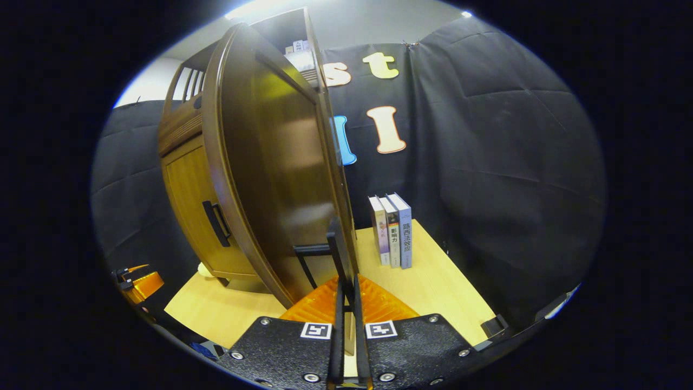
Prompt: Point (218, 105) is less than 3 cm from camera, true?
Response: No.

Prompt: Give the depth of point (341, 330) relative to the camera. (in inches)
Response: 2.7 in.

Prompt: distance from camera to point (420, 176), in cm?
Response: 81.2 cm.

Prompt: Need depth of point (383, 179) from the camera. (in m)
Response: 0.819 m.

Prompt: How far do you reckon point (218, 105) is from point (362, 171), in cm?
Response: 76.2 cm.

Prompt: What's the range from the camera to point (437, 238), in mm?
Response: 875 mm.

